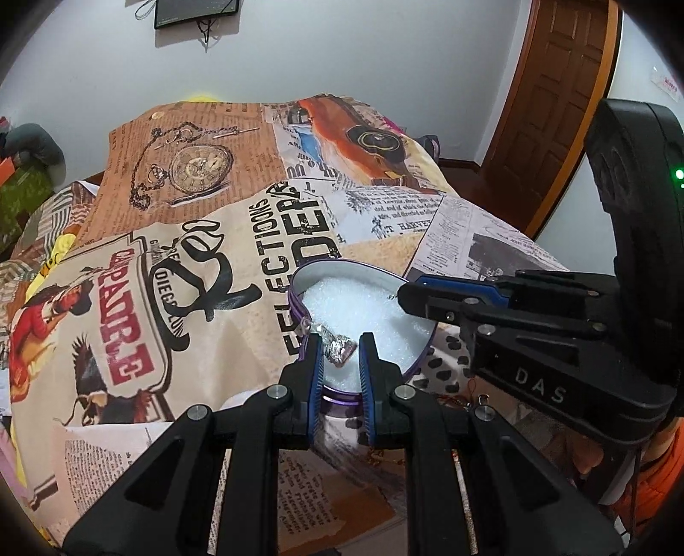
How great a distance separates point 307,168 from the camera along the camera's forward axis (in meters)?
0.428

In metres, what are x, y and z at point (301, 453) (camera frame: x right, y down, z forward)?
(-0.022, 0.093, 0.113)

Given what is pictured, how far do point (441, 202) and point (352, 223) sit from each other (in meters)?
0.149

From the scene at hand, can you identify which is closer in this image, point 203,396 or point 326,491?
point 326,491

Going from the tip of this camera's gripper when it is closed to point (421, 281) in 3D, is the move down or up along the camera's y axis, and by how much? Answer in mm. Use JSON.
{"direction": "up", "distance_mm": 31}

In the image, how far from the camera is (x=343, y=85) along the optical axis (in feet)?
3.827

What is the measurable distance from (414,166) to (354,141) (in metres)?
0.163

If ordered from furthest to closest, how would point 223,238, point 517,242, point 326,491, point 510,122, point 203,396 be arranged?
1. point 510,122
2. point 517,242
3. point 223,238
4. point 203,396
5. point 326,491

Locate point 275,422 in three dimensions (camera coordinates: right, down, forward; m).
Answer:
(-0.020, 0.043, 0.068)

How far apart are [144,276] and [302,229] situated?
0.156m

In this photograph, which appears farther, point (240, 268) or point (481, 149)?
point (481, 149)

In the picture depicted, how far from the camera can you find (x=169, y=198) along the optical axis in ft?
1.193

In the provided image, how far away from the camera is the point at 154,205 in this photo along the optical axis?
34.3 cm

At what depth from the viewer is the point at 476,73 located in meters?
1.253

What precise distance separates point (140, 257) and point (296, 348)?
0.659ft

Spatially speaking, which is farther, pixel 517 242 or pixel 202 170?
pixel 202 170

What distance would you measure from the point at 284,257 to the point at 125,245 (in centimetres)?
28.0

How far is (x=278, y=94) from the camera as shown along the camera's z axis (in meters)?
1.093

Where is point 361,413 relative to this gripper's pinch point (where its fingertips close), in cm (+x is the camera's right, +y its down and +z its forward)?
(1.1, 4.4, 0.6)

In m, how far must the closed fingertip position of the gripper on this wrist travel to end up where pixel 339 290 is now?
0.056

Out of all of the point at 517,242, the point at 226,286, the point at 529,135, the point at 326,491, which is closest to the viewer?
the point at 326,491

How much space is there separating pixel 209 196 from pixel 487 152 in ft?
7.062

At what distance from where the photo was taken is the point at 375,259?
235 mm

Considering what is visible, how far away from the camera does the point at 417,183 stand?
0.545 meters

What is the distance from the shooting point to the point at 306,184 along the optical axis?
0.391 m

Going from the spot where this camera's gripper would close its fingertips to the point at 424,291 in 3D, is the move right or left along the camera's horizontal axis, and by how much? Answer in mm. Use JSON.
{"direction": "right", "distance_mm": 43}

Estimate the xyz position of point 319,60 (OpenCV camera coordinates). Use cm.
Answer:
(-12.1, -110.8, 100.7)
